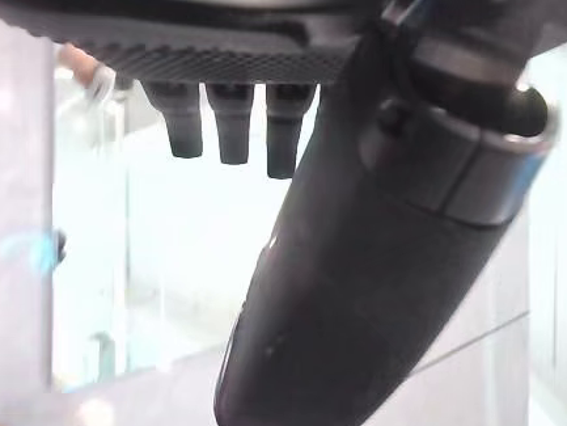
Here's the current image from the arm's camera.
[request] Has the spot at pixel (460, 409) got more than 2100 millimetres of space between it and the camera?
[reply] no
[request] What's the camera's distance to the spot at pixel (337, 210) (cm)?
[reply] It's 6.4 centimetres away.
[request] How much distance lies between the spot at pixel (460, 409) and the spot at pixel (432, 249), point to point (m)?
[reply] Close to 1.152 metres.
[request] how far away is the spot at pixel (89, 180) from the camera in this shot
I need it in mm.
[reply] Roughly 479 millimetres.
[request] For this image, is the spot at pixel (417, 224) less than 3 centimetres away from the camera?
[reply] no
